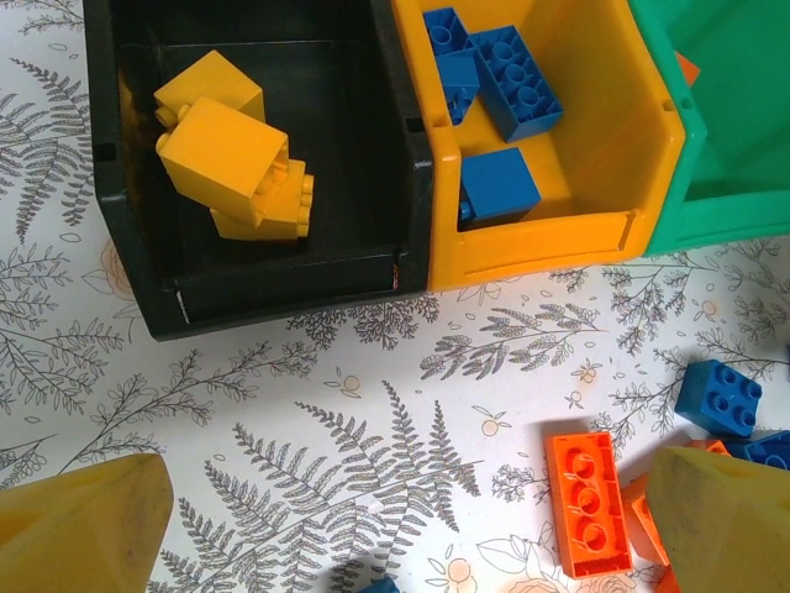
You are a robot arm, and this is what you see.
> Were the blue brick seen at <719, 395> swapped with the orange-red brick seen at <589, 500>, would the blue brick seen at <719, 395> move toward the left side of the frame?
yes
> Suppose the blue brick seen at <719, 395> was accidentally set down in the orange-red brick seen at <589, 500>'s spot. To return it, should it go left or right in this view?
right
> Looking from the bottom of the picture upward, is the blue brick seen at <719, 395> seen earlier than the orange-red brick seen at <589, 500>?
no
